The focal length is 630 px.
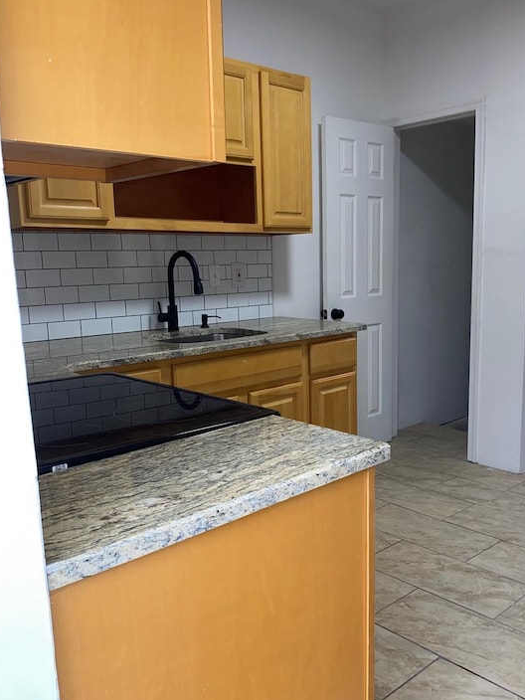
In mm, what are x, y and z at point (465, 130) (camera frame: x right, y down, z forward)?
(1605, -1728, 4956)

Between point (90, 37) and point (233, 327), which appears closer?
point (90, 37)

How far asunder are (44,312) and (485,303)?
2505mm

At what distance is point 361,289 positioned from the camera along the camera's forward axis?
4135 millimetres

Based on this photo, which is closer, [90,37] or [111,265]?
[90,37]

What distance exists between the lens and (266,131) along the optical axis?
326 cm

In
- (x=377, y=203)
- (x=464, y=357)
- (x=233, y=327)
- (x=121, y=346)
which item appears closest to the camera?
(x=121, y=346)

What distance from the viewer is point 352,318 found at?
4.09 meters

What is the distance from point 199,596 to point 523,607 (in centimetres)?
182

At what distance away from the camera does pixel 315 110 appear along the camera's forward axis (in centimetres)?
389

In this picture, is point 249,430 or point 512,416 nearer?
point 249,430

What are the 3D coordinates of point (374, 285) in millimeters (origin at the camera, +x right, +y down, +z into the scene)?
(755, -432, 4227)

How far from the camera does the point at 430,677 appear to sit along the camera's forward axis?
193 cm

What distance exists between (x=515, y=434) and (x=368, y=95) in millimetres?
2382

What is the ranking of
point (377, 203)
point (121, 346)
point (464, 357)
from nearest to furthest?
point (121, 346) → point (377, 203) → point (464, 357)

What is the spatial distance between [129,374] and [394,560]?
4.52ft

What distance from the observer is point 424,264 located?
481cm

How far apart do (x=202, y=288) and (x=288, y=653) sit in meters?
2.50

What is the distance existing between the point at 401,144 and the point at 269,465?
394 centimetres

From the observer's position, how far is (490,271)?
373cm

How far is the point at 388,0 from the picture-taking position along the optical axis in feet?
13.0

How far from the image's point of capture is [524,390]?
3669 millimetres

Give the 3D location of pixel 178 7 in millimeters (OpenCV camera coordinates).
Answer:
(-114, -467, 873)
